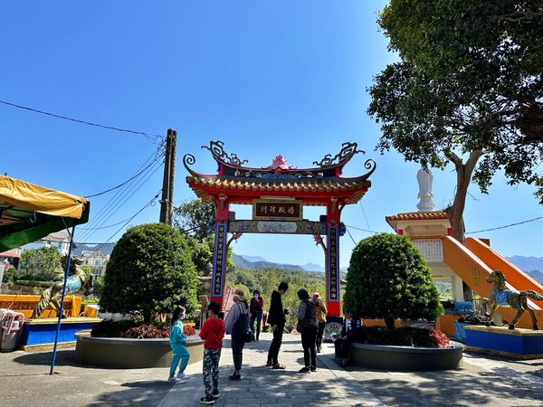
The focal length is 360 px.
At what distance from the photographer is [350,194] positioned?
12914mm

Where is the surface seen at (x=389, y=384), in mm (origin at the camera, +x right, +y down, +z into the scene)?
(1953, 3000, 5938)

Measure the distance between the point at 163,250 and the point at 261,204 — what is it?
5.97 meters

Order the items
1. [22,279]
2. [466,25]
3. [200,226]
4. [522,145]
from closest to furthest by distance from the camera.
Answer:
[466,25] → [522,145] → [200,226] → [22,279]

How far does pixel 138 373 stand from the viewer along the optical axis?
6.38 meters

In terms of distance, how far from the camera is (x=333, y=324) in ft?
40.0

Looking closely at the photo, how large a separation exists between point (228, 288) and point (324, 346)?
8.54 meters

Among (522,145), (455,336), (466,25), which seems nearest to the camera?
(466,25)

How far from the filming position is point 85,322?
32.4 ft

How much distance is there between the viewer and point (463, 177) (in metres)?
15.6

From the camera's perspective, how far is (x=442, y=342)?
7523 mm

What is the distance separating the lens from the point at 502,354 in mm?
9391

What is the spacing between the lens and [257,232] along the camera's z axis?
519 inches

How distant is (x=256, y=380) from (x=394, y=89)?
739cm

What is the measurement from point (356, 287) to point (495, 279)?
4.85 metres

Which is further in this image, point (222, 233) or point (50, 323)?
point (222, 233)

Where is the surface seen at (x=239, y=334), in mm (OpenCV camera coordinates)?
(-541, 2202, 6047)

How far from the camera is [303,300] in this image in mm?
6914

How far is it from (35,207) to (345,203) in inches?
407

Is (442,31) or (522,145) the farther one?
(522,145)

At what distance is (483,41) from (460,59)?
0.42 metres

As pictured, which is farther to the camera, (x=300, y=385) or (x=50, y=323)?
(x=50, y=323)

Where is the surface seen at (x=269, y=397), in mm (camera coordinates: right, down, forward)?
(-31, 2690, 4977)
